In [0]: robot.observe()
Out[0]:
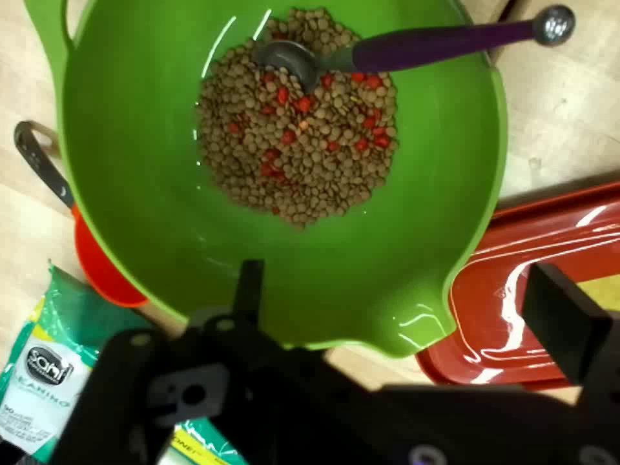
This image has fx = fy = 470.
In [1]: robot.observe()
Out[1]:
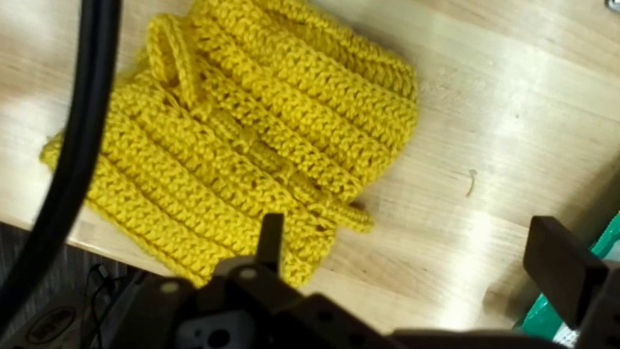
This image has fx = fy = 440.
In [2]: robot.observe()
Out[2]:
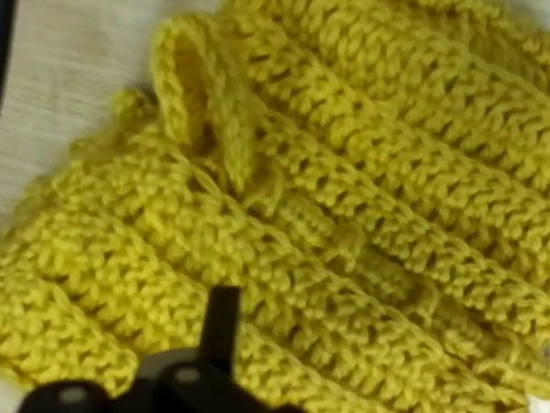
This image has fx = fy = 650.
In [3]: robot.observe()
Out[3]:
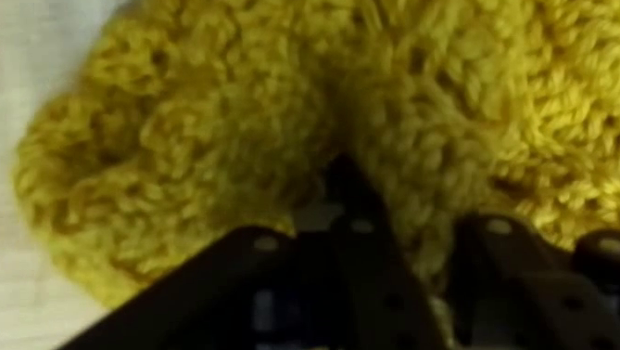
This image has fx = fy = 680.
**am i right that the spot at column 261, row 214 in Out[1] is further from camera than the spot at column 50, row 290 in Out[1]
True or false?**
false

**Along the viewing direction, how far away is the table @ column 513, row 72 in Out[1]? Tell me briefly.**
The camera is 0.260 metres from the table @ column 513, row 72 in Out[1].

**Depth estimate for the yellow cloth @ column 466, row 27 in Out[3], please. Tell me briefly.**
I'd say 0.138 metres.

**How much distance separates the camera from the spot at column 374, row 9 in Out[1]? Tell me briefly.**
About 0.257 metres from the camera.

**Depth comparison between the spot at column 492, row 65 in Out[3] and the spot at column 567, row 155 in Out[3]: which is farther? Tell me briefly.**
The spot at column 567, row 155 in Out[3] is farther.

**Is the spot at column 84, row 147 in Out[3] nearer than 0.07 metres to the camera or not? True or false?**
false

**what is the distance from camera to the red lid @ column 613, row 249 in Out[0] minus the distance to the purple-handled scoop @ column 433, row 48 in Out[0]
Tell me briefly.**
The red lid @ column 613, row 249 in Out[0] is farther by 0.090 metres.

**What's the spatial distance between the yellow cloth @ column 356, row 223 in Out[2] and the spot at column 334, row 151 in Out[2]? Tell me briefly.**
Roughly 0.023 metres.

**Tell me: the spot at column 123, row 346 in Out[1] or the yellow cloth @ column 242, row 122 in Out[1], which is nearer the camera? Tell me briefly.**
The nearer one is the spot at column 123, row 346 in Out[1].

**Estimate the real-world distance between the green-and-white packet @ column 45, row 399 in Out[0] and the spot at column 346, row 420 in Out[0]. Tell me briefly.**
About 0.326 metres, straight-line.

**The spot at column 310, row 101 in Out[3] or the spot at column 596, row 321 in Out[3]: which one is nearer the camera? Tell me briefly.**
The spot at column 596, row 321 in Out[3].

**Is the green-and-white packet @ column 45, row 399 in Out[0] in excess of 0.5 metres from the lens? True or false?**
false

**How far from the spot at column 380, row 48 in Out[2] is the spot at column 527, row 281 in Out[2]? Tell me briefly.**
Around 0.083 metres, point to point.

